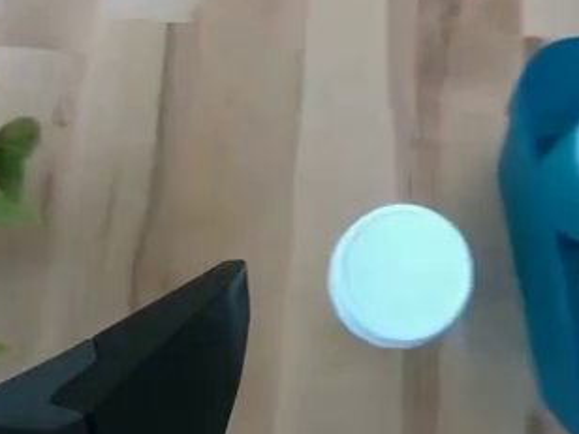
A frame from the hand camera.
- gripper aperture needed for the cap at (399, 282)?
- roughly 36 mm
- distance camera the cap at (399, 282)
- roughly 155 mm
